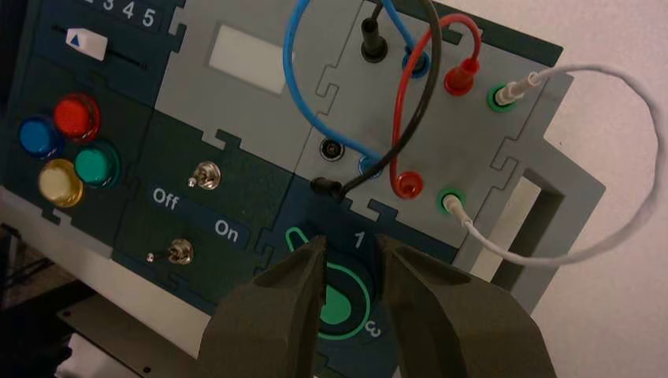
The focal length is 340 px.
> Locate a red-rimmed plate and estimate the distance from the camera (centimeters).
I can't answer that: there isn't a red-rimmed plate in the photo.
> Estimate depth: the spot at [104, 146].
Roughly 21.9 centimeters
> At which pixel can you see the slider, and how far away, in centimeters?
[87, 42], 19.8 centimeters
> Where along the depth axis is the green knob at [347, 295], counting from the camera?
Roughly 17.5 centimeters
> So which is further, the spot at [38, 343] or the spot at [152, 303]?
The spot at [38, 343]
